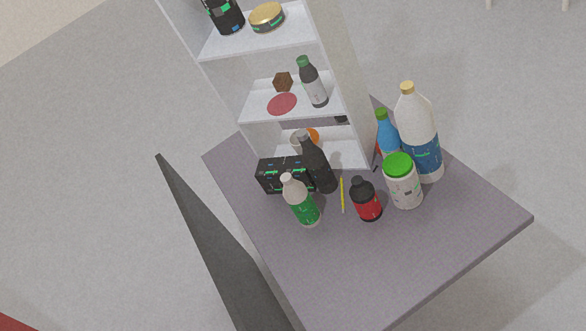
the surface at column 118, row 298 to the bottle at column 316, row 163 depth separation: 1.01m.
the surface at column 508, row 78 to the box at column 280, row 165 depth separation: 0.89m.
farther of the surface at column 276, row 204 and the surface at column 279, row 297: The surface at column 279, row 297.
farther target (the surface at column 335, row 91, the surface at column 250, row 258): The surface at column 250, row 258.
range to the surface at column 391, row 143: 1.14m.
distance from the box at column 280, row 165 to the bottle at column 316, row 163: 0.14m.
